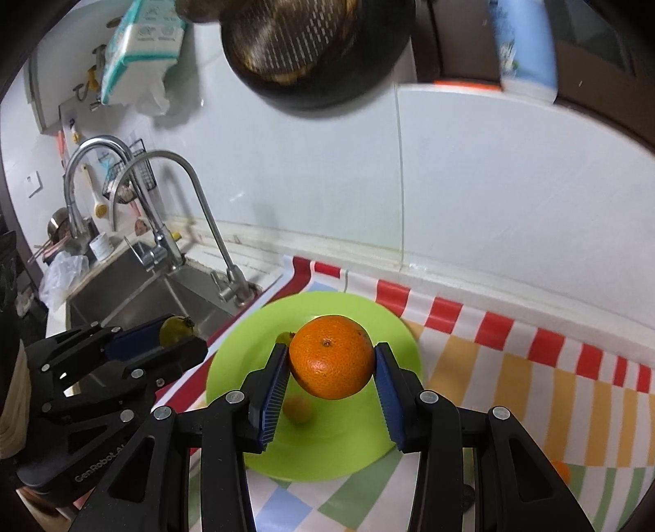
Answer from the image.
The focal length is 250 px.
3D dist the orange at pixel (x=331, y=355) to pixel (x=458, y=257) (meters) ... 0.209
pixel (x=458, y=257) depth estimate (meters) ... 0.249
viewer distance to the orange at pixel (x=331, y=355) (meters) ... 0.102
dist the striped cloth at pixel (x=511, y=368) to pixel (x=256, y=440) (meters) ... 0.260
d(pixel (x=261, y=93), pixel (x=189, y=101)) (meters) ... 0.207
